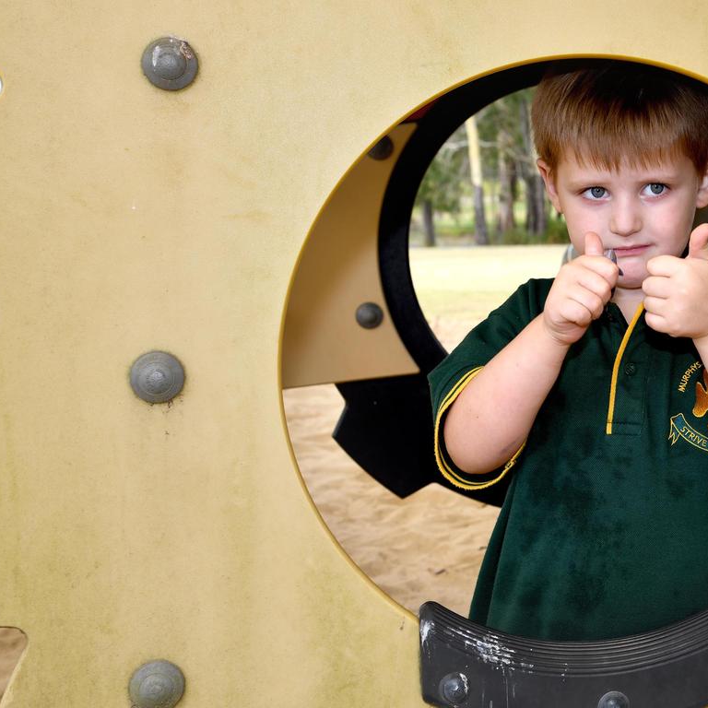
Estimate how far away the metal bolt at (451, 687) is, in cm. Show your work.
Edges: (454, 672), (454, 706)
Real size ≈ 2.7 cm
Size in pixels = 706 - 672 = 34 px
Focal length ≈ 980 px
Distance = focal length * real size / size in pixels = 980 * 2.7 / 34 = 77.8 cm
